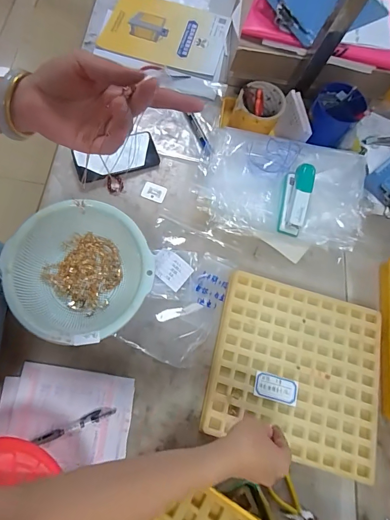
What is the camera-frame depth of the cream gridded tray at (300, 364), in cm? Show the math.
Edge pixels: (212, 353), (378, 402)
Physical size parallel to the image plane ≈ 28.0 cm
Apparent size = sqrt((378 - 212)^2 + (402 - 353)^2) = 173 px
Focal length ≈ 350 px
Distance from the camera = focal length * physical size / apparent size = 350 * 28.0 / 173 = 56.6 cm
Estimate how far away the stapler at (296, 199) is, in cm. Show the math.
Edge pixels: (304, 163), (288, 235)
Physical size parallel to the image plane ≈ 13.2 cm
Apparent size = sqrt((304 - 288)^2 + (235 - 163)^2) = 74 px
Distance from the camera = focal length * physical size / apparent size = 350 * 13.2 / 74 = 62.4 cm
